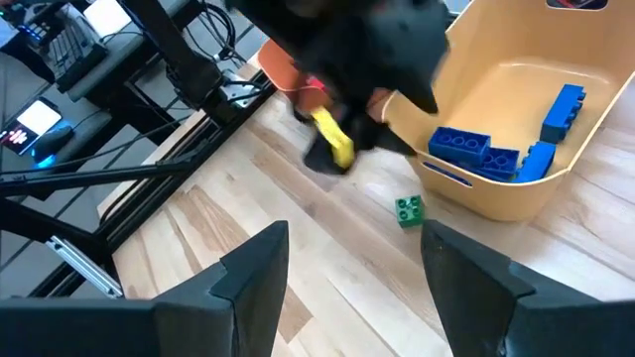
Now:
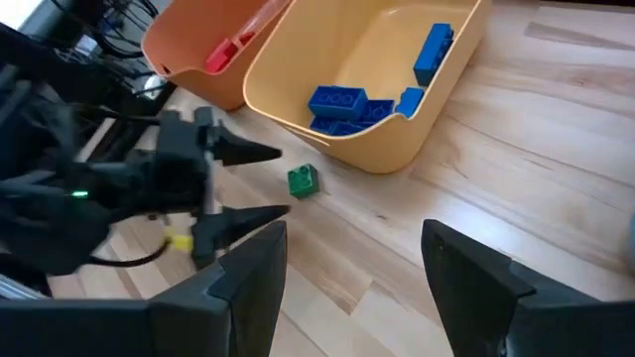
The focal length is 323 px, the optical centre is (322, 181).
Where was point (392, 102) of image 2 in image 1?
[517, 153]
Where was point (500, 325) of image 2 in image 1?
on the gripper
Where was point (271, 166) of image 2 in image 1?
[371, 190]
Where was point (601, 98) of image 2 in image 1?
out of view
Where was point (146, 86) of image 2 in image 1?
[237, 94]
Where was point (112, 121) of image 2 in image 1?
[199, 119]
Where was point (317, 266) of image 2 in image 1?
[424, 298]
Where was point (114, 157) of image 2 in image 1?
[202, 157]
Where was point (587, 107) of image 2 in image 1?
out of view
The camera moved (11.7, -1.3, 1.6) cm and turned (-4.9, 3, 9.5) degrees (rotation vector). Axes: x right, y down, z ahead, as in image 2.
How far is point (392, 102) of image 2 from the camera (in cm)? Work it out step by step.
In image 1: (517, 153)
Lens distortion: small
Without the rotation = (517, 153) rotated by (4.9, -3, -9.5) degrees = (488, 96)
Parallax in x = 488 - 392 = 96 px
Pixels from centre = 488 - 322 = 166 px
Depth = (focal length * move right - pixels from centre * move ahead) / parallax = (323 * 11.7 - 166 * 1.6) / 96 = (3779.1 - 265.6) / 96 = 3513.5 / 96 = 36.6 cm
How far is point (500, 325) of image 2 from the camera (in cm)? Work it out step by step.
In image 1: it moves with the camera, so can't triangulate
Estimated depth ≈ 6.5 cm
